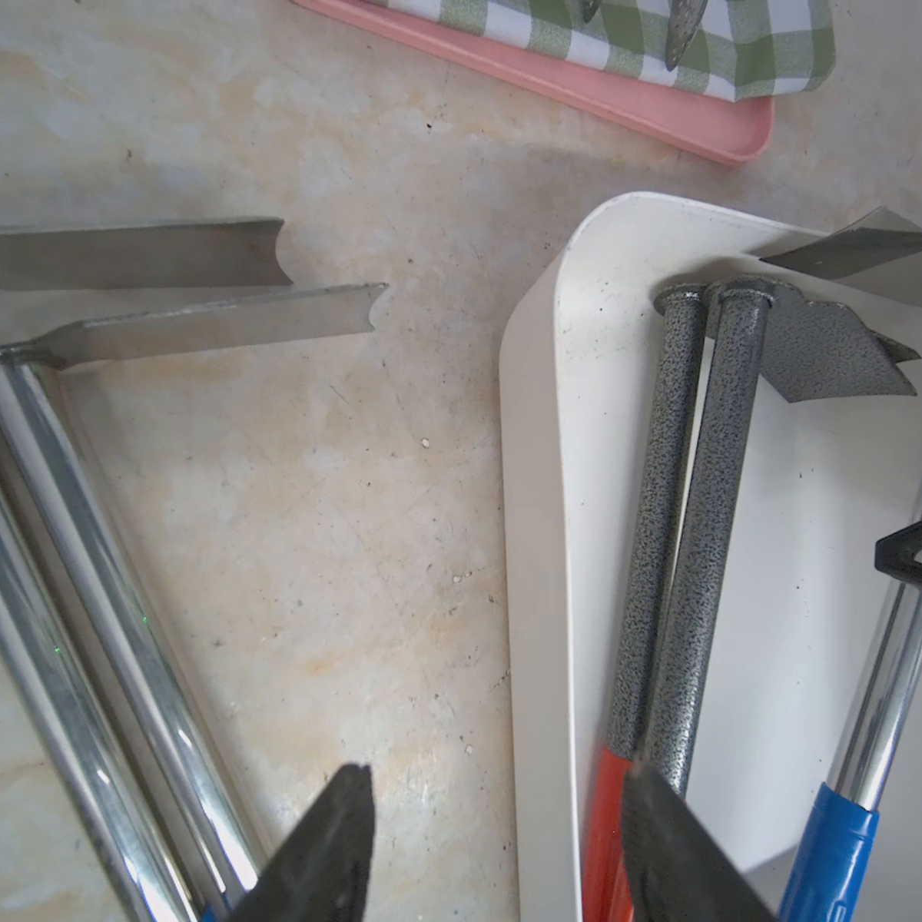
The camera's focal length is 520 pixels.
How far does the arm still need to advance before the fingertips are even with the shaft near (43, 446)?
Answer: ~9.7 cm
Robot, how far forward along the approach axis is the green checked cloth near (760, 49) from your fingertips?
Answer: ~32.4 cm
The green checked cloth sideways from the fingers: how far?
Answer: right 17.1 cm
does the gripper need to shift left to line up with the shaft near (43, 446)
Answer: yes
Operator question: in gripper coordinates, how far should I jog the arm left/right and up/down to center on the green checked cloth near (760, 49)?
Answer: right 17.1 cm, then up 16.3 cm
